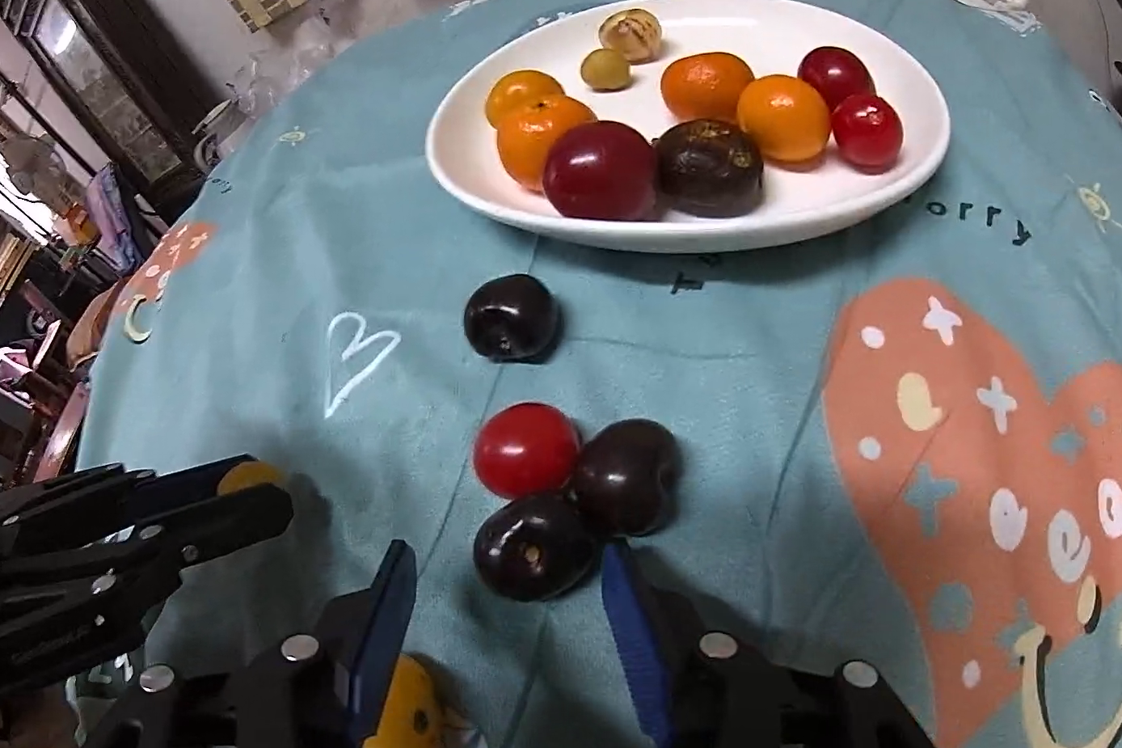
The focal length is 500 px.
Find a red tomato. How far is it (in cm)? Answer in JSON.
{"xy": [525, 450], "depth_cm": 13.6}
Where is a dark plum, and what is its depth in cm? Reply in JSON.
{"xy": [533, 546], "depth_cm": 11.9}
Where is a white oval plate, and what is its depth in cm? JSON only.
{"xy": [879, 198], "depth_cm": 10.8}
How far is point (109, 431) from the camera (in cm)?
28.1
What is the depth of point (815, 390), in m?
0.125
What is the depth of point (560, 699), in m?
0.117
